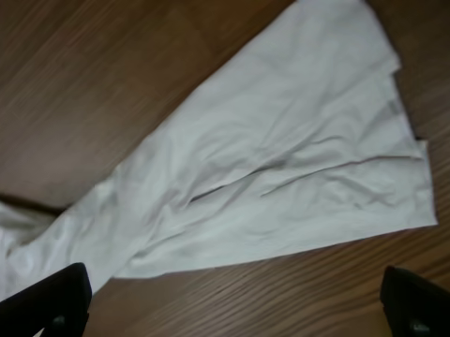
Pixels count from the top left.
(1) Determine if the end effector, advanced 8 cm along its pointing direction, would still be short of the white cloth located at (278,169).
A) No
B) Yes
Solution: B
(2) Operator check: the white cloth left or right of TCP?
A) left
B) right
Solution: B
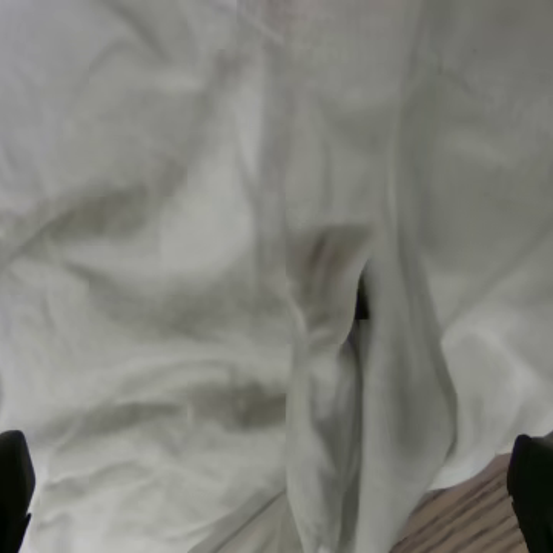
(3) Determine if the end effector, advanced 10 cm along its pointing direction, would still be short of the white fabric located at (148,166).
A) No
B) Yes
Solution: A
(4) Operator check: the white fabric located at (148,166) left or right of TCP?
A) left
B) right
Solution: A
